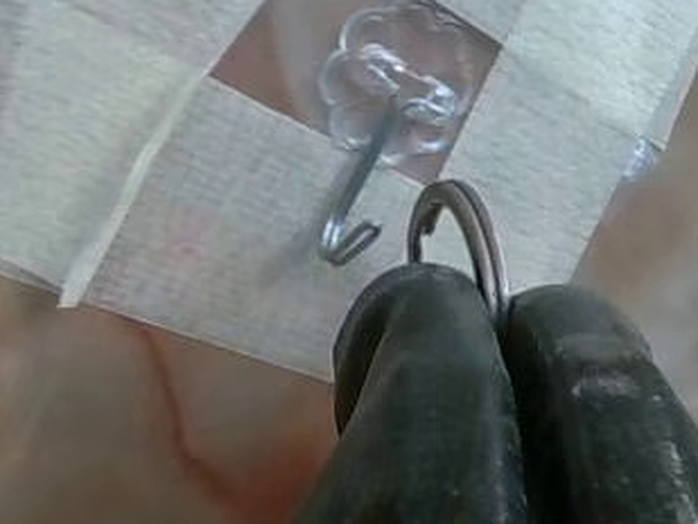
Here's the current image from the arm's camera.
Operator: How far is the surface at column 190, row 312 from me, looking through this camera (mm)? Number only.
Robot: 129
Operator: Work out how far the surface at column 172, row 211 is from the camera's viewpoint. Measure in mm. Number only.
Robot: 122
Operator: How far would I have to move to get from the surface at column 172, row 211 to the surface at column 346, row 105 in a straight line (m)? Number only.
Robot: 0.028
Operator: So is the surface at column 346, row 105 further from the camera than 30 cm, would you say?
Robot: no
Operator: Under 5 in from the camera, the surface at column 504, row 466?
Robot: yes
